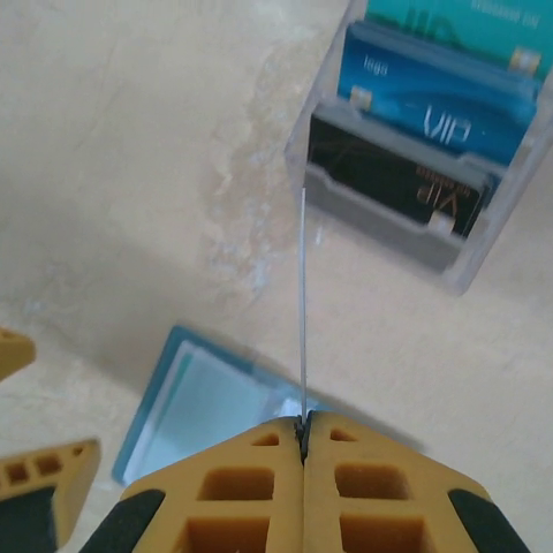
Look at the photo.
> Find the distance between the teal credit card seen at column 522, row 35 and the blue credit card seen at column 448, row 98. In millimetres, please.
35
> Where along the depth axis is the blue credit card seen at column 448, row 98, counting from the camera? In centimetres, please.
19.2
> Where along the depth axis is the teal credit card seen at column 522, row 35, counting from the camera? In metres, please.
0.178
